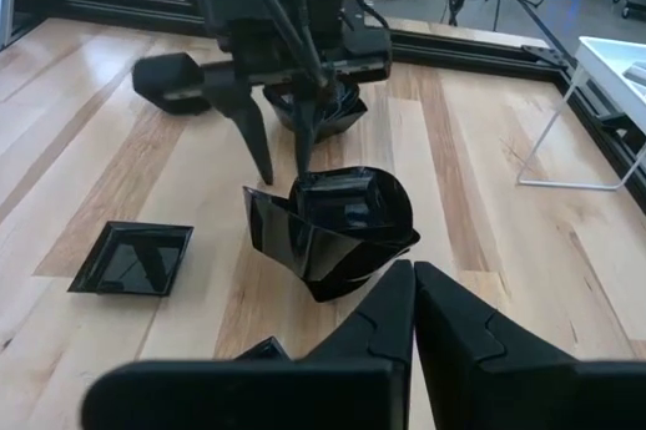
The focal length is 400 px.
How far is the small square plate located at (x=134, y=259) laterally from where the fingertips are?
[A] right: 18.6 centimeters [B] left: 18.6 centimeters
[B]
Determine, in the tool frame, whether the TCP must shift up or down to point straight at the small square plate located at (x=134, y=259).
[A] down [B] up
[A]
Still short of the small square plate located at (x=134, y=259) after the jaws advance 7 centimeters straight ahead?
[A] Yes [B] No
[A]
